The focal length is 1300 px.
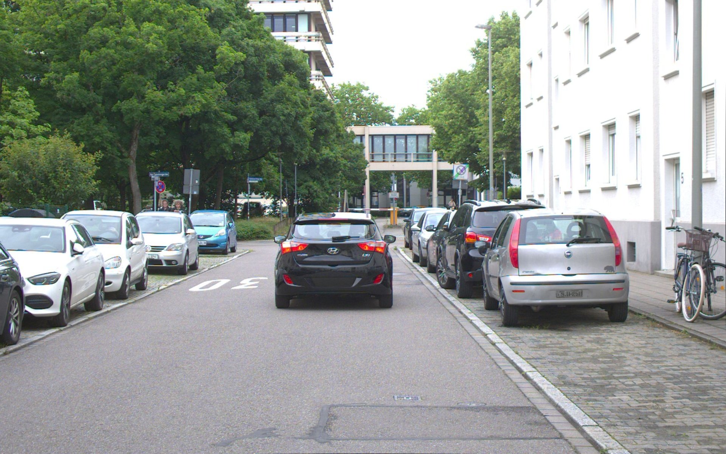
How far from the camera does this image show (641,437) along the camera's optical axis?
868 centimetres

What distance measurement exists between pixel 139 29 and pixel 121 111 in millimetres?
5302

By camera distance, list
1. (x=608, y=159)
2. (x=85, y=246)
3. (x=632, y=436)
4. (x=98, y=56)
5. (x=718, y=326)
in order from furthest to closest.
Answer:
1. (x=98, y=56)
2. (x=608, y=159)
3. (x=85, y=246)
4. (x=718, y=326)
5. (x=632, y=436)

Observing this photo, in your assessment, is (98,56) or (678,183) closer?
(678,183)

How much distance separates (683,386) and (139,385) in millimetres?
4716

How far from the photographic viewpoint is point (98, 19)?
5882cm

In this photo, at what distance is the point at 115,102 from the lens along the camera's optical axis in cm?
6407

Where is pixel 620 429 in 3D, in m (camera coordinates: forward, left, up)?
(9.02, -1.81, -1.43)

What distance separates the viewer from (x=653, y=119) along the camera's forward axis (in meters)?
26.2

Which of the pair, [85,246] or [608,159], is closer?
[85,246]

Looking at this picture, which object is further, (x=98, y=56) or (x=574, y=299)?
(x=98, y=56)

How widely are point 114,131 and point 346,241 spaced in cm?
4448

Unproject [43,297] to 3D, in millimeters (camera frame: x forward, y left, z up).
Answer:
(17182, 4209, -992)

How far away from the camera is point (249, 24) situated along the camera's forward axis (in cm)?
6938

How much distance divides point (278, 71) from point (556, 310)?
52895mm

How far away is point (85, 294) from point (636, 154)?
13.8 meters

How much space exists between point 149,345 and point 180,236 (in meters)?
17.3

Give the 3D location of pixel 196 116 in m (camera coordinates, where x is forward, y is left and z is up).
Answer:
(71.24, 9.03, 5.78)

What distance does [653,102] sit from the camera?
26211 millimetres

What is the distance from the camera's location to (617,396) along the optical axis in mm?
10746

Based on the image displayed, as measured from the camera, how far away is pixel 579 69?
3707cm

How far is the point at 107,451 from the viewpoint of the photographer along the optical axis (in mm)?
8320

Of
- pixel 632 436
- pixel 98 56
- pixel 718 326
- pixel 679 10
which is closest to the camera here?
pixel 632 436
